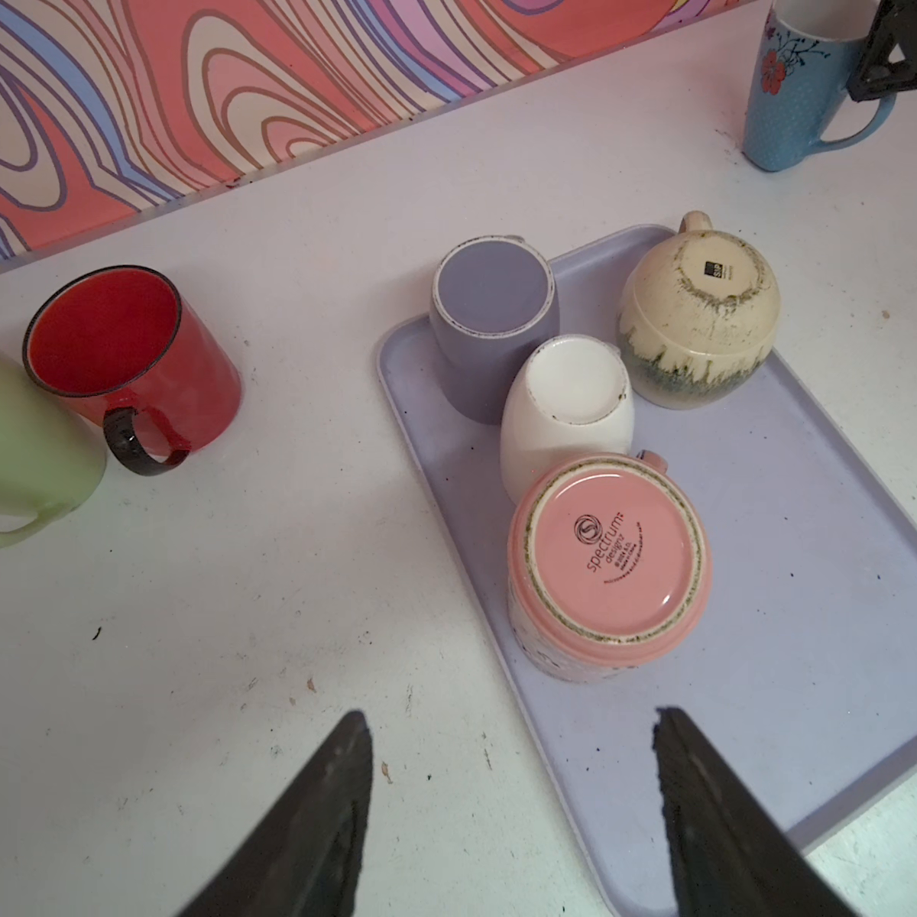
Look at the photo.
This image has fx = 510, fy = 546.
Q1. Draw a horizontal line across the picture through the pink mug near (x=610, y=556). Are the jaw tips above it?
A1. no

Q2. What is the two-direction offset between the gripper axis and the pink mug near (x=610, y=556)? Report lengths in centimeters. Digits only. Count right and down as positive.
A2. (+4.2, +4.6)

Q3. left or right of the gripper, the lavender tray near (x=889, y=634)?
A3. right

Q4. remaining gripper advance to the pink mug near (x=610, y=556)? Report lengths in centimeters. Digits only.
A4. 11.2

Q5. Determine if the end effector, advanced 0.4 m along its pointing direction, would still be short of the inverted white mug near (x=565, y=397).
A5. no

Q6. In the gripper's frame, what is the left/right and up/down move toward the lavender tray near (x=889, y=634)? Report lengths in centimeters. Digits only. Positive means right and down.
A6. (+22.8, +14.3)

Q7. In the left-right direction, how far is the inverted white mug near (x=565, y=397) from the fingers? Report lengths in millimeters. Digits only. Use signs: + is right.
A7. +29

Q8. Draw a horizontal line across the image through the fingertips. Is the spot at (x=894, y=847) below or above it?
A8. below

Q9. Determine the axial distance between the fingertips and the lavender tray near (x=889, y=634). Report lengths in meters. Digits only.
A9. 0.165

